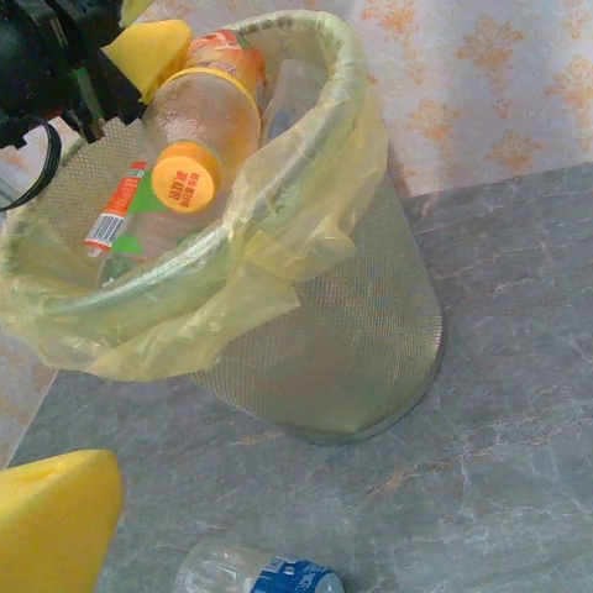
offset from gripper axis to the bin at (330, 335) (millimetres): left by 19; down by 89
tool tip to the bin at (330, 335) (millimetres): 219
